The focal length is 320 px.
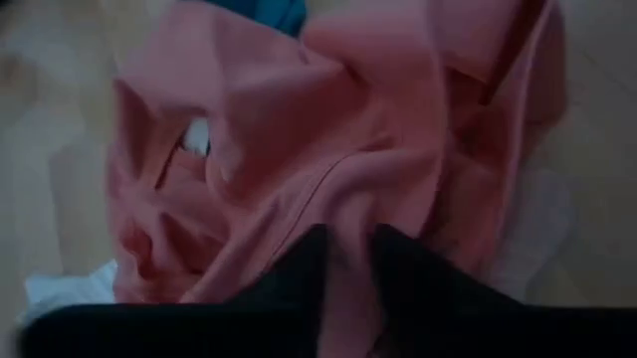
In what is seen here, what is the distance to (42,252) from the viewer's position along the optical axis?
237 mm

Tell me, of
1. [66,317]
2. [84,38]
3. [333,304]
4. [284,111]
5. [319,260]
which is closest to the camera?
[66,317]

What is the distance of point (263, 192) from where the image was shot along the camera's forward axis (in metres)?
0.136

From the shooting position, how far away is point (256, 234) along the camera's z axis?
121 millimetres

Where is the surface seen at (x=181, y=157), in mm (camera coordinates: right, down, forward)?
(-68, -12, 156)

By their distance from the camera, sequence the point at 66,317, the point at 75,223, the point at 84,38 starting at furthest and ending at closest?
the point at 84,38 > the point at 75,223 > the point at 66,317

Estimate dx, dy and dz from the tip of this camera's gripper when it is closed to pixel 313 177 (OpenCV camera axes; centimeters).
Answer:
(-1.4, -2.0, 1.1)

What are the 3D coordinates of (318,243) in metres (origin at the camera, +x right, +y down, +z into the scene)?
(-0.001, 0.017, 0.087)

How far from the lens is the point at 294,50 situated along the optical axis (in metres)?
0.144

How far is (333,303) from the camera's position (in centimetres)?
11.3

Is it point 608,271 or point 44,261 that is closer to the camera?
point 608,271

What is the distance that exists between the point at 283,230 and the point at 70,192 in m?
0.214

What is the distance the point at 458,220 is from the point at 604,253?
56 mm

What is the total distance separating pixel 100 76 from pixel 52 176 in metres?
0.089

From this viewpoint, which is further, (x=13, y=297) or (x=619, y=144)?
(x=13, y=297)

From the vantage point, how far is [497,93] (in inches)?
5.03

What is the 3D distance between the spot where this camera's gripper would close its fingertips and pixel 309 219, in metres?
0.017

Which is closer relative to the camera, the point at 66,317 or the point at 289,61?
the point at 66,317

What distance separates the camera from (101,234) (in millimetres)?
219

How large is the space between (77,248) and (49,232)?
3.6 centimetres

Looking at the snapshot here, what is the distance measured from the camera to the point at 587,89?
13.7 centimetres

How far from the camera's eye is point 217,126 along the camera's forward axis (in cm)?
13.2

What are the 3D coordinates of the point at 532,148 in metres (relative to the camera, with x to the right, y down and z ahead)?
(0.091, -0.014, 0.138)

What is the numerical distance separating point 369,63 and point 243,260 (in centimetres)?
9.3

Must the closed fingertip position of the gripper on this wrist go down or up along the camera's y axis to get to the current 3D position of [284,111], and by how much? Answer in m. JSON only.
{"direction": "up", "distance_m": 0.047}

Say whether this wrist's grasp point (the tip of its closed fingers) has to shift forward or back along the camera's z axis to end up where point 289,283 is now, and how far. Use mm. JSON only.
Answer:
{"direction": "back", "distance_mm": 45}
